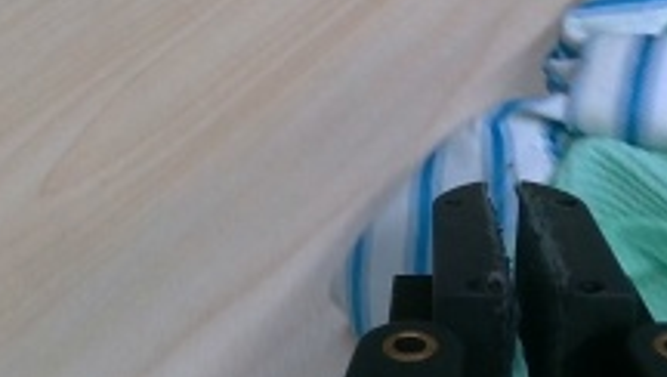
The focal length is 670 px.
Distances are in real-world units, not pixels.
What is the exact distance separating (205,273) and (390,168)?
0.047 meters

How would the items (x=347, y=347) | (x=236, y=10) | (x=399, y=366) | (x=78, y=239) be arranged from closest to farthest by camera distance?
(x=399, y=366)
(x=347, y=347)
(x=78, y=239)
(x=236, y=10)

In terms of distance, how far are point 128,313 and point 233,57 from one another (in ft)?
0.222

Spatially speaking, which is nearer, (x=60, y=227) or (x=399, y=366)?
(x=399, y=366)

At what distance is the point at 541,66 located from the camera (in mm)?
159

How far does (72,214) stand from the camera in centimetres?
16.1

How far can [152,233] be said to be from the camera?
0.156m

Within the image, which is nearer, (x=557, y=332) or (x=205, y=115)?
(x=557, y=332)

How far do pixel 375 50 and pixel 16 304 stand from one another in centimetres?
9.9

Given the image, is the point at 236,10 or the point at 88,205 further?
the point at 236,10

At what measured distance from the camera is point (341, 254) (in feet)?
0.484

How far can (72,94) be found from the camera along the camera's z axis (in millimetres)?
177

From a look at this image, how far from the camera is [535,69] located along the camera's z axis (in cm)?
16.2

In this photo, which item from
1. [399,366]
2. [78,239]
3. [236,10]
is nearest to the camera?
[399,366]

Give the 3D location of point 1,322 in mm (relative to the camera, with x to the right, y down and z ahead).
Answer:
(-68, 28, 152)

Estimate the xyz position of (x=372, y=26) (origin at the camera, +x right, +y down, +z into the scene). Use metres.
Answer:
(0.011, -0.042, 0.175)

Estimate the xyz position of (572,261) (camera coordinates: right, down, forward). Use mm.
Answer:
(29, 9, 78)

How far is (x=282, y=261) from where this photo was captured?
14.9 cm

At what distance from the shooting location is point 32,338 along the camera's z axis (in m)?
0.149

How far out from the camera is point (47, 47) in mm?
184

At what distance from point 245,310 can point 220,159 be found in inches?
1.48

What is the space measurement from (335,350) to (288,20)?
8.8 cm

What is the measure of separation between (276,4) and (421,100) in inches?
1.93
